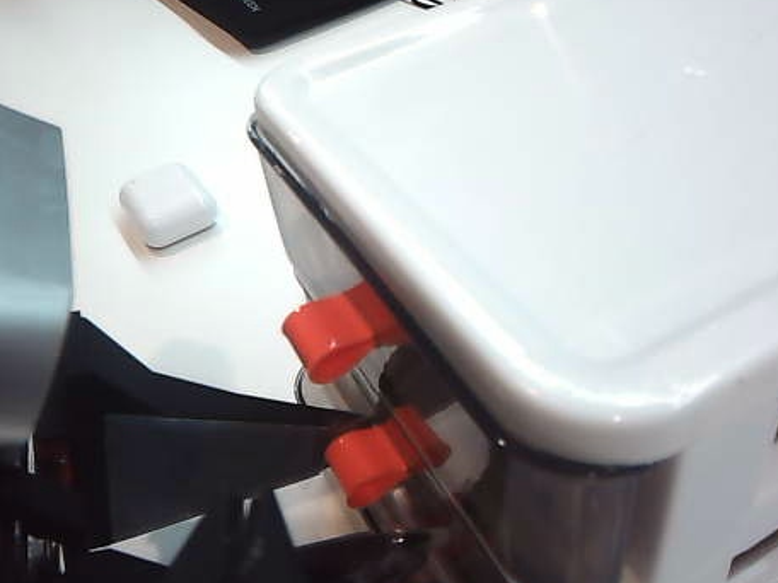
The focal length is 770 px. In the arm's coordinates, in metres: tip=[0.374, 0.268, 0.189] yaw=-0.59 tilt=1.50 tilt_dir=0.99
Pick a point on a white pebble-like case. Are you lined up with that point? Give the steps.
White pebble-like case: pixel (171, 203)
Where the gripper would land if lowered straight down: (257, 549)
Gap right in the image ≈ -0.093 m
Gap up in the image ≈ 0.279 m
Image right, in the arm's axes = (cos(yaw), sin(yaw)) = (cos(-0.59), sin(-0.59)) = (0.831, -0.556)
Image up, in the arm's axes = (-sin(yaw), cos(yaw)) = (0.556, 0.831)
Move = gap right × image right + gap up × image up = -0.093 × (0.831, -0.556) + 0.279 × (0.556, 0.831) = (0.078, 0.284) m
New position = tip + move = (0.374, 0.268) + (0.078, 0.284) = (0.452, 0.552) m
Length of the move = √(0.078² + 0.284²) = 0.295 m
Lined up (within 0.02 m)? 0.295 ≥ 0.02, so no
